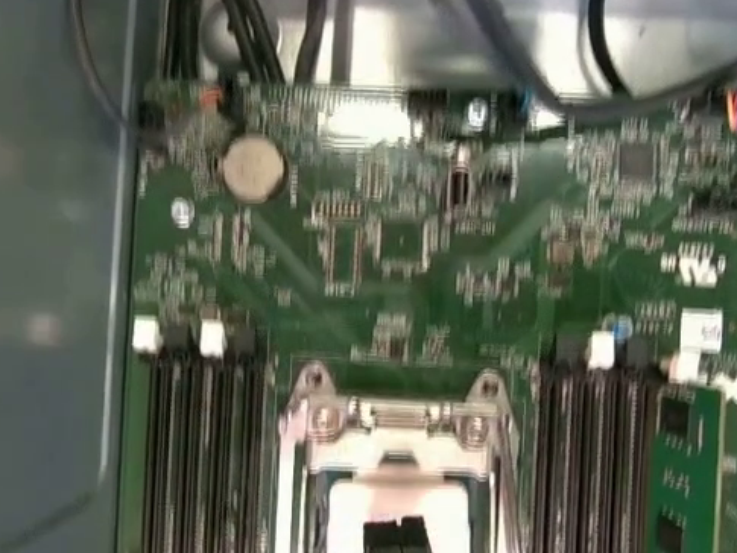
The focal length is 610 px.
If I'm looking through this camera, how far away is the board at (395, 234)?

It's roughly 0.196 m from the lens.

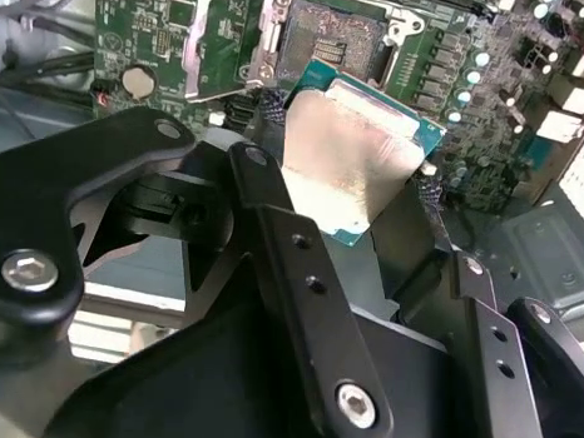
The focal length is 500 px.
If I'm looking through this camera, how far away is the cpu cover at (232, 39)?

It's roughly 0.303 m from the lens.

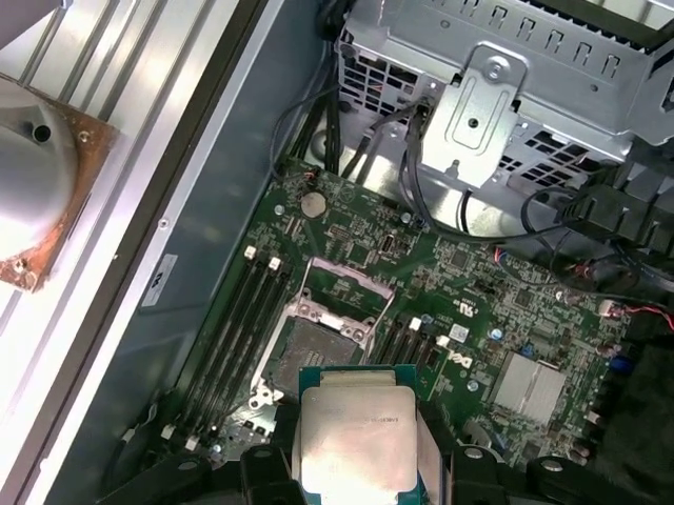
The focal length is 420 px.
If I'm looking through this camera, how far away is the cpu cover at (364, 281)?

It's roughly 0.328 m from the lens.

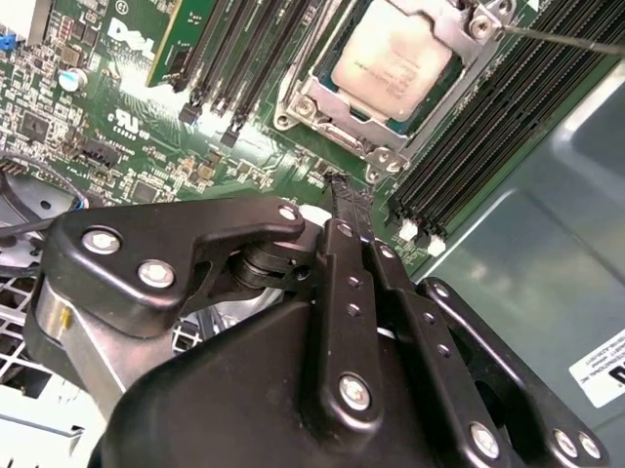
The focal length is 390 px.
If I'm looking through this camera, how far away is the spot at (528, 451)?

It's roughly 0.080 m from the lens.

